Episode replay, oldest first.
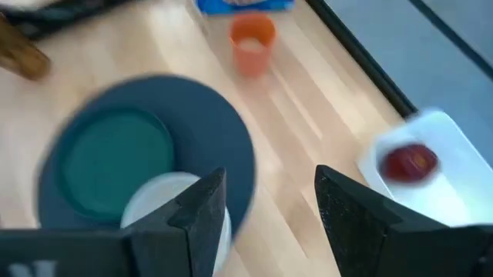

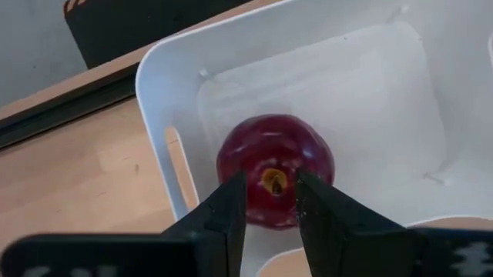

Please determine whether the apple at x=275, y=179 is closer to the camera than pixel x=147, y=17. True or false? true
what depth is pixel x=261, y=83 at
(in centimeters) 20.6
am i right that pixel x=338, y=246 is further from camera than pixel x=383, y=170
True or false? false
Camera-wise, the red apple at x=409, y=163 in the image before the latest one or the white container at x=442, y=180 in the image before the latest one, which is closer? red apple
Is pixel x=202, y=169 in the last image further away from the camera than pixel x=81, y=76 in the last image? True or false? false
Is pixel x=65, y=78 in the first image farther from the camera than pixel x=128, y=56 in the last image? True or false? true
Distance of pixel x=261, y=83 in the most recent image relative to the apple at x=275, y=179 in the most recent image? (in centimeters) 10.2
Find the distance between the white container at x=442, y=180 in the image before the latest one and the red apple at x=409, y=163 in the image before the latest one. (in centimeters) 12.9
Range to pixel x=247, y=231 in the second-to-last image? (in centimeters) 41.6
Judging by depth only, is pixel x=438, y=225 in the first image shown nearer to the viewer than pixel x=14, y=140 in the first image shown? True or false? true
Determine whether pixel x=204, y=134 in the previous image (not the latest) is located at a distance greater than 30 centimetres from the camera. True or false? true
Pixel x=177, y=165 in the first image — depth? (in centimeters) 44.8
